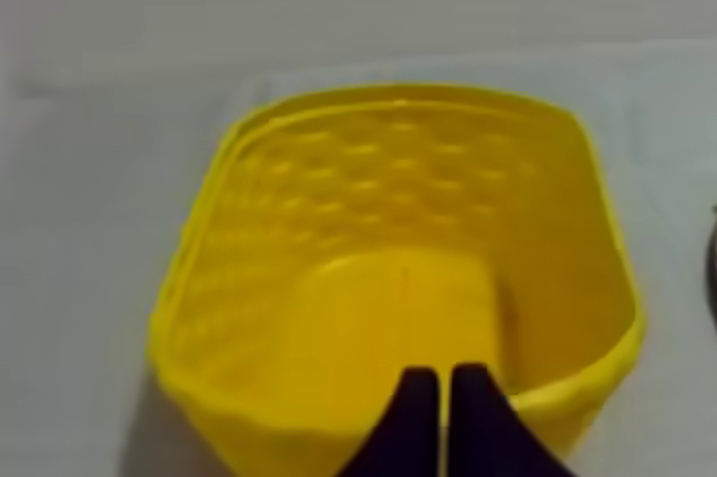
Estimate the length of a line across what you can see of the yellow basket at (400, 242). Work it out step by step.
Real span ≈ 19.5 cm
Opposite edges: (151, 334), (618, 236)
Apparent span = √((618 - 151)² + (334 - 236)²) = 477 px
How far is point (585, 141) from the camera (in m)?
0.370
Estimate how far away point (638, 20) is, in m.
0.711
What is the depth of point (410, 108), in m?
0.429
